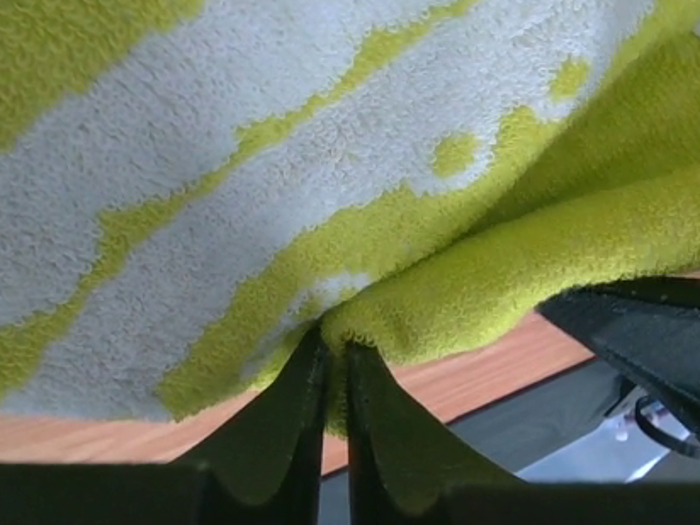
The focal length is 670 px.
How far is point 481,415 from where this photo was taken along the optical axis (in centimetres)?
29.1

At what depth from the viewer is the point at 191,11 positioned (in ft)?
0.242

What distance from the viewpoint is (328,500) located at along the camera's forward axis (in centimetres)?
26.7

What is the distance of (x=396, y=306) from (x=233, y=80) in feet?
0.186

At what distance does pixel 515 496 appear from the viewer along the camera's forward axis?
0.033 metres

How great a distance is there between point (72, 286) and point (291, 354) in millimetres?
44

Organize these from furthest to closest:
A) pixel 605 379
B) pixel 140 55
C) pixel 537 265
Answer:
pixel 605 379 > pixel 537 265 > pixel 140 55

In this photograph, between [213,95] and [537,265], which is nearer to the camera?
[213,95]

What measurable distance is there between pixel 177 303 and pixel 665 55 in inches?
3.85

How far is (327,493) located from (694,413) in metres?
0.167

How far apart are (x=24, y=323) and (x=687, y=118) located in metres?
0.116

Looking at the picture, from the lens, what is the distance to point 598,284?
0.121m

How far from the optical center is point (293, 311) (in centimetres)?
12.0

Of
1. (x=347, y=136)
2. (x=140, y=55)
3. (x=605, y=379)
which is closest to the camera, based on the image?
(x=140, y=55)

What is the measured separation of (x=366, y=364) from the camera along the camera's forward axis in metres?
0.116

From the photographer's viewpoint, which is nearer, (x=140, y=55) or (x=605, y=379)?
(x=140, y=55)

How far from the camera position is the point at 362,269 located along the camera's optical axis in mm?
122

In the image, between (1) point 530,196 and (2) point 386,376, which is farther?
(1) point 530,196

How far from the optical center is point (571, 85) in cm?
11.2

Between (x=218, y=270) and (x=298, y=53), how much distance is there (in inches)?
1.46

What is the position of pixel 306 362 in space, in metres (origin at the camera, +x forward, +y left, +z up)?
(0.116, 0.008, -0.017)

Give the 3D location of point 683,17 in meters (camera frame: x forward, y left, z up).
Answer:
(0.117, -0.059, 0.044)

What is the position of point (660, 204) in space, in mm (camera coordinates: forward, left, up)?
(117, -55, 10)
